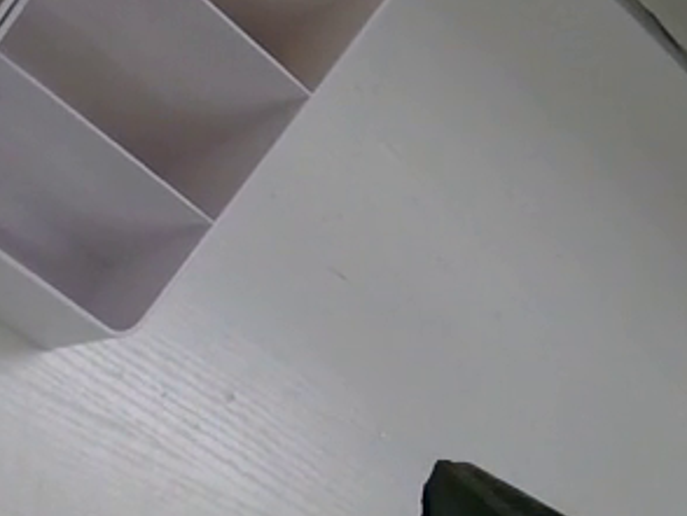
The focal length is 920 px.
So how far away from us is the spot at pixel (463, 416) in this picture (inches)? 19.6 inches.
How far does the spot at pixel (412, 150) sit from the spot at pixel (463, 416) (inches)? 5.7 inches.
Estimate the distance that separates the white organizer box at (54, 250) and the spot at pixel (26, 178). Measure in inches. 1.6 inches.
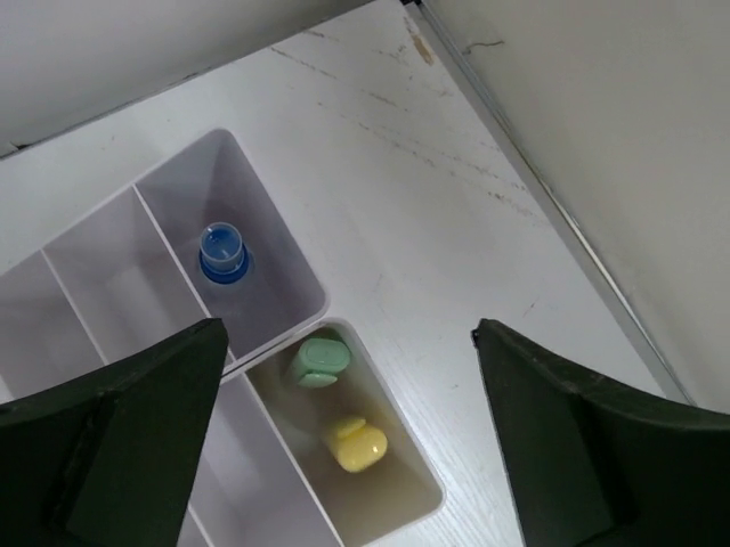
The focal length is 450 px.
So how far away from us is the spot at pixel (82, 68) in this picture (inches)? 11.9 inches.
How far does the white organizer box at (171, 199) sit from the blue-capped bottle at (224, 251) (inches)? 2.9 inches.
Estimate the distance that separates the spot at pixel (633, 204) and the spot at pixel (573, 339). Measure in inches. 4.7 inches.
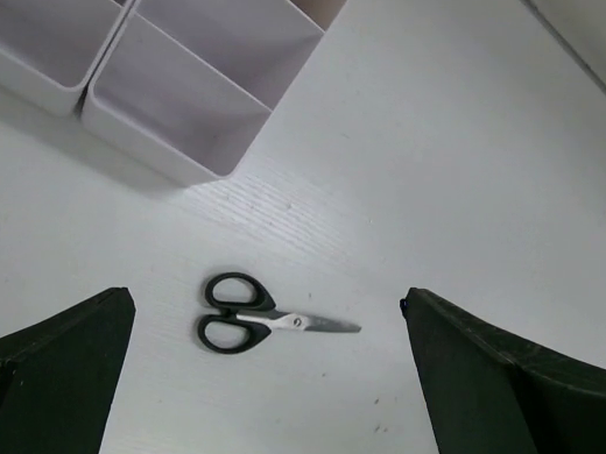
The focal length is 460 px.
So how far away from us is the box at (191, 101) in this picture (inches)? 11.9 inches.
How far does the spot at pixel (339, 150) sit from the box at (191, 101) (inches)? 6.2 inches.
Estimate the distance that separates the spot at pixel (96, 147) and the spot at pixel (529, 146). Measure in inches. 19.2 inches.
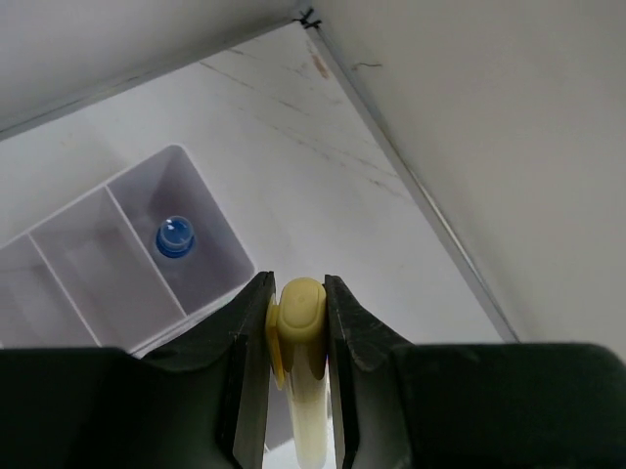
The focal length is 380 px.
So how far away from us is the spot at pixel (566, 37) in this picture (inches)? 10.6 inches.
How far does the blue-capped bottle at (175, 236) sit from the spot at pixel (479, 27) (inches)? 11.5 inches.
Estimate the distance that separates the yellow highlighter at (301, 322) and the spot at pixel (566, 37). Measure in inches. 11.5 inches.
